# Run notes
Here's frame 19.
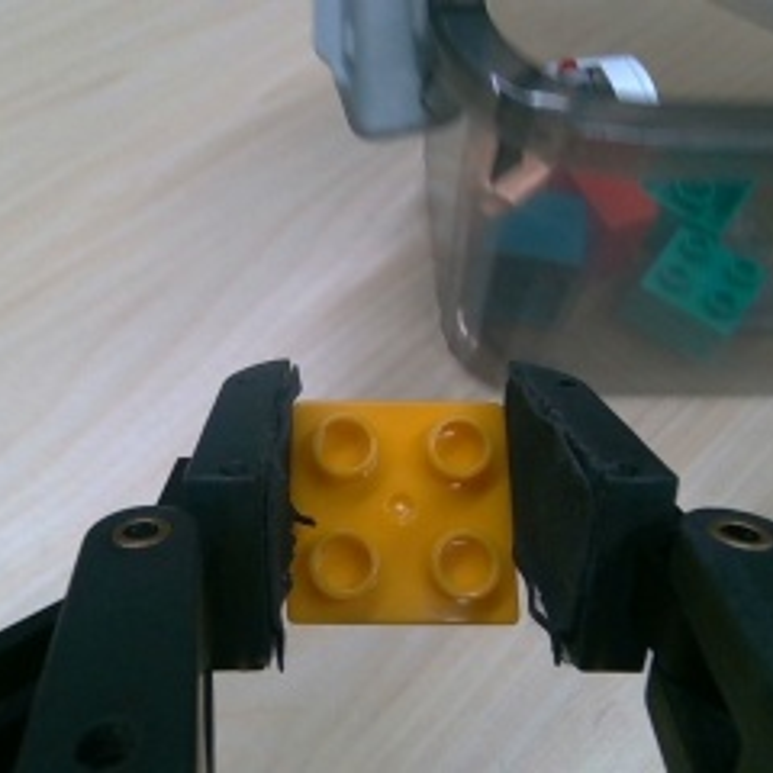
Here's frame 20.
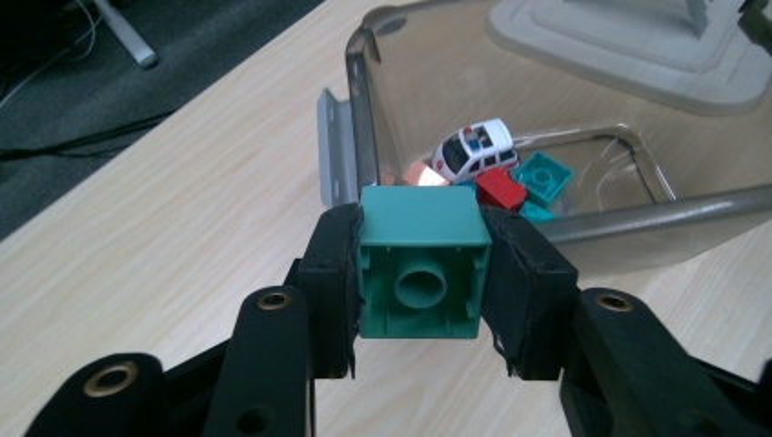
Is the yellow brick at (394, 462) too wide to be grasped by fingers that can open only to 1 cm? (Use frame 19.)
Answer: Yes.
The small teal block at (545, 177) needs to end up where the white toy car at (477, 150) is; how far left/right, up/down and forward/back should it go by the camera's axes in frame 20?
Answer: 5 cm left, 2 cm up and 1 cm back.
